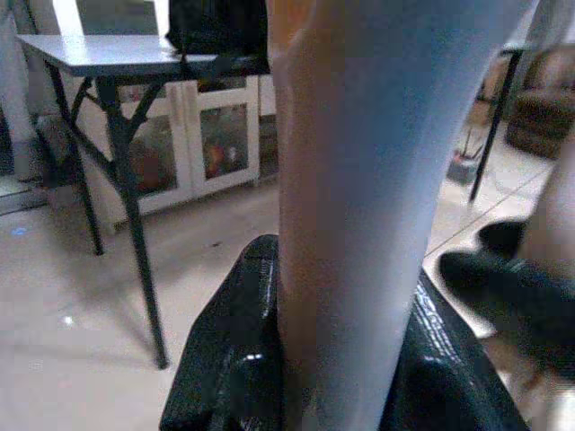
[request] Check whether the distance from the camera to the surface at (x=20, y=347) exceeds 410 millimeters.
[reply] yep
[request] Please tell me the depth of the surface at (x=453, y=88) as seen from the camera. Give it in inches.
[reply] Depth: 1.9 inches.
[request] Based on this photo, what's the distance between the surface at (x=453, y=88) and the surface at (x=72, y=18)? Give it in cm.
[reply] They're about 118.4 centimeters apart.
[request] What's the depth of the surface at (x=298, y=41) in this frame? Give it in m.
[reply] Depth: 0.049 meters.
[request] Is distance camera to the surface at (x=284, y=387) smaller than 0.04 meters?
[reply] nope
